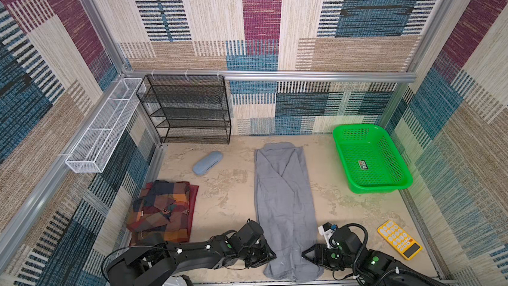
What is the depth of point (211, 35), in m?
0.857
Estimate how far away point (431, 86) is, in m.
0.875
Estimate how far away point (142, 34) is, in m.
0.844
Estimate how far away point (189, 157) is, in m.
1.161
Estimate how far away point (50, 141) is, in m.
0.620
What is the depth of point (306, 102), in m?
1.121
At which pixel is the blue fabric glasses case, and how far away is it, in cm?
(213, 158), 111.3 cm
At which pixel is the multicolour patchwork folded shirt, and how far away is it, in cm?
(143, 207), 91.9 cm
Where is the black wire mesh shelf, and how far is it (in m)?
(183, 109), 1.138 m
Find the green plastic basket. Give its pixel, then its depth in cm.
(370, 163), 111.5 cm
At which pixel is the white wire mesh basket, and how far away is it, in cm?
(92, 150), 72.0 cm
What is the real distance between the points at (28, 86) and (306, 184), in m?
0.956
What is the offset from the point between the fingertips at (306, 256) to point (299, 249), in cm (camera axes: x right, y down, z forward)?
-2.1, -1.9, 1.8
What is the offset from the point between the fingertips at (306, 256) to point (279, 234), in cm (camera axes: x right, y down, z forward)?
-9.0, -6.1, 5.9
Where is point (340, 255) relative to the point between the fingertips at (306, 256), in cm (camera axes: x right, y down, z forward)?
8.3, -5.3, -11.5
